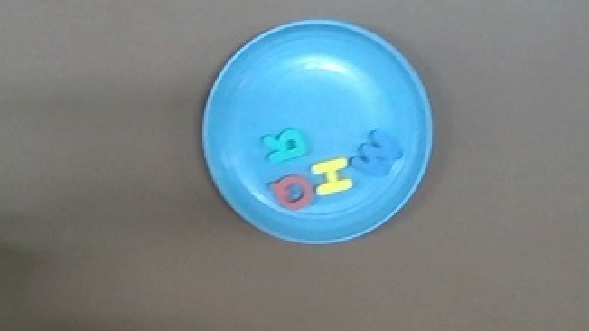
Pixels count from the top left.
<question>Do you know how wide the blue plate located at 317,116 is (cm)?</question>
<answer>19.8</answer>
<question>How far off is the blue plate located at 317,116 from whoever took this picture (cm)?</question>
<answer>62.2</answer>
